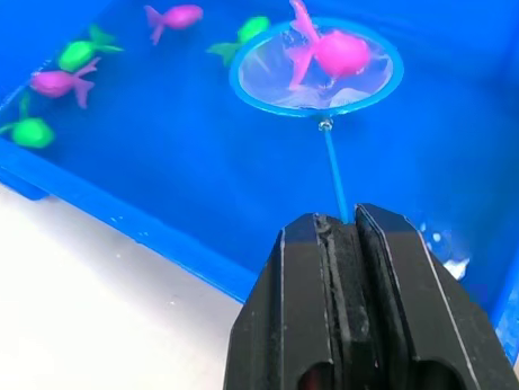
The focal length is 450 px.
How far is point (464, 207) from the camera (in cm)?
21.0
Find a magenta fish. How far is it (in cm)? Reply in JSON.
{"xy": [48, 82], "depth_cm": 26.2}
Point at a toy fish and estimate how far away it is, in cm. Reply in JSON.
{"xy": [78, 53], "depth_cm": 27.2}
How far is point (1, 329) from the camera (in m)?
0.231
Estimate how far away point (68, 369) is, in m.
0.218
